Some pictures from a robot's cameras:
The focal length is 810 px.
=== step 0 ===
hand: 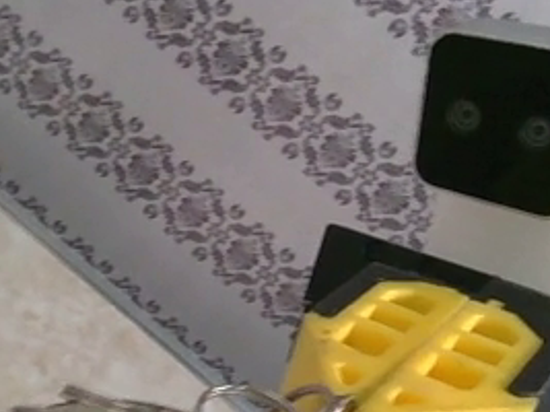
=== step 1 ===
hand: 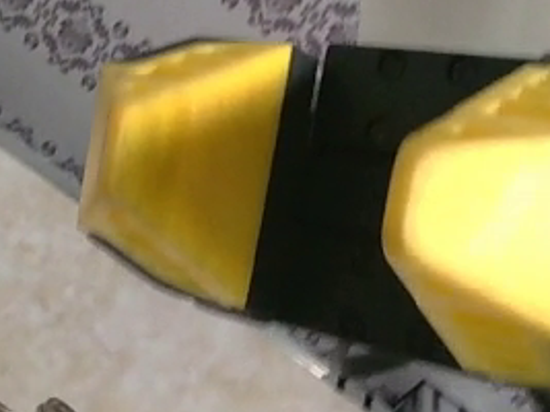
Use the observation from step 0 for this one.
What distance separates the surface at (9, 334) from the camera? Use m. Looks like 0.576 m.
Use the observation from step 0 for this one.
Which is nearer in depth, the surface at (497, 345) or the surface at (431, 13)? The nearer one is the surface at (497, 345).
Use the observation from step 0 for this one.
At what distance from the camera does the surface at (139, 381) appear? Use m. Close to 0.632 m.
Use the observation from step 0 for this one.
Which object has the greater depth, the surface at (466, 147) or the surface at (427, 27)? That would be the surface at (427, 27).
